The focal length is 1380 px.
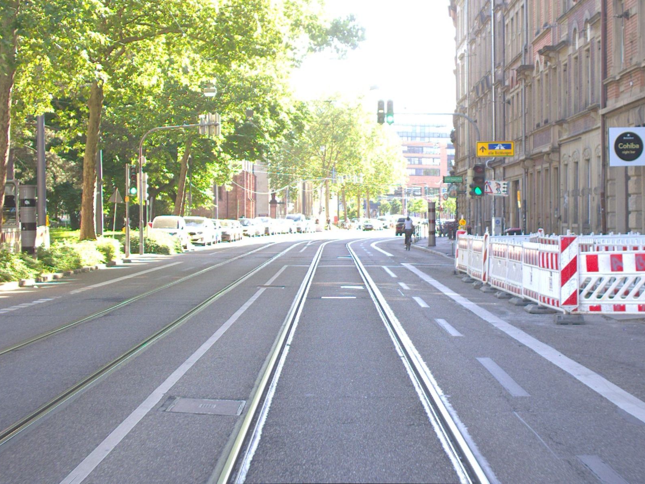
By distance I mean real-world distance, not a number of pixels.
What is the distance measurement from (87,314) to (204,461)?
12.5m

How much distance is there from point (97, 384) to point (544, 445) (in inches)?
183

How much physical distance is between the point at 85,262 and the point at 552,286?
18710 mm

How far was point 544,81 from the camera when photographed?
51817mm

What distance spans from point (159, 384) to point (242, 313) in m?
8.62

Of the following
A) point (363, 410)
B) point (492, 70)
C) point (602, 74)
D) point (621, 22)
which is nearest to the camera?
point (363, 410)

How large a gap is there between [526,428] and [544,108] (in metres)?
44.0

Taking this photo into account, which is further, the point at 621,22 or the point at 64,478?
the point at 621,22

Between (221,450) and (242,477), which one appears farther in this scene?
(221,450)

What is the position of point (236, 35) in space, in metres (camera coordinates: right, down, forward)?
(-2.55, -6.08, 40.88)

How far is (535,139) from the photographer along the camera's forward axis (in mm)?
53264

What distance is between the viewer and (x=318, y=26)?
41.4 m

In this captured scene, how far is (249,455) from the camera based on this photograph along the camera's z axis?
29.0 ft

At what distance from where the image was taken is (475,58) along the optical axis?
79.2m

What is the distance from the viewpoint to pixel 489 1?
7116cm

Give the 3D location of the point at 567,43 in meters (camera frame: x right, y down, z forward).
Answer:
(8.02, -6.42, 44.99)

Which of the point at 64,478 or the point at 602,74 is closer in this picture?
the point at 64,478

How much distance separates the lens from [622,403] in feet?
35.9

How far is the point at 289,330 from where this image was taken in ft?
59.7

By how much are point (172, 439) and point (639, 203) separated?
2934 cm

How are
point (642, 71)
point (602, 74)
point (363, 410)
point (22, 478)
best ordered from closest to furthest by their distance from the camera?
point (22, 478) < point (363, 410) < point (642, 71) < point (602, 74)

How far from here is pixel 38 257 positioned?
1301 inches

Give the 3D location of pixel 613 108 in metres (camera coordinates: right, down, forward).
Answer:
(7.88, -3.58, 37.24)
